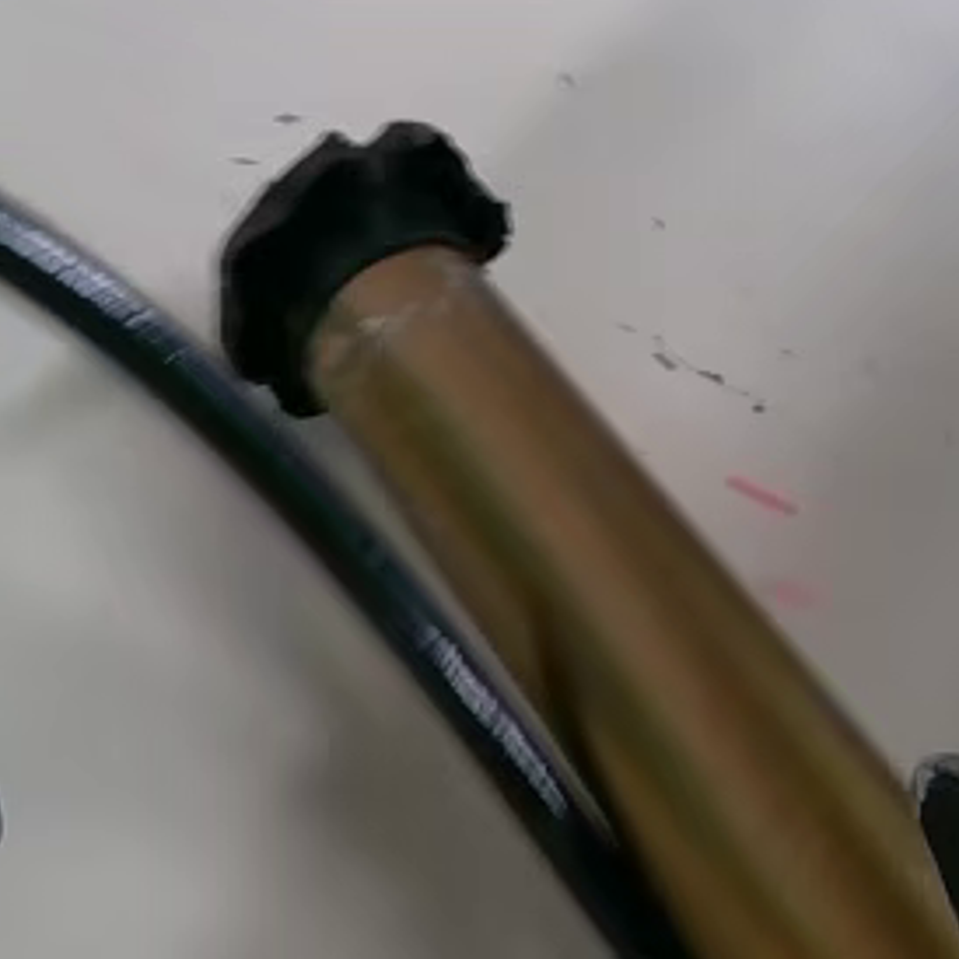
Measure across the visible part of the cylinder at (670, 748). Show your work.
True size ≈ 2.7 cm
Opposite edges: (598, 800), (800, 656)
Size in the image = √((800 - 598)² + (800 - 656)²) = 248 px
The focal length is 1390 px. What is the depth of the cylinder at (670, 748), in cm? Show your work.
Depth = focal length × true size / size in the image = 1390 × 2.7 / 248 = 15.1 cm
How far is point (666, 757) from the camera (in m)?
0.15
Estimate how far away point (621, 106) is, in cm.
27.9
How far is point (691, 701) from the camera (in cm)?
14.8
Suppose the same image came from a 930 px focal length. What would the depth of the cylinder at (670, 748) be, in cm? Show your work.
Depth = focal length × true size / size in the image = 930 × 2.7 / 248 = 10.1 cm
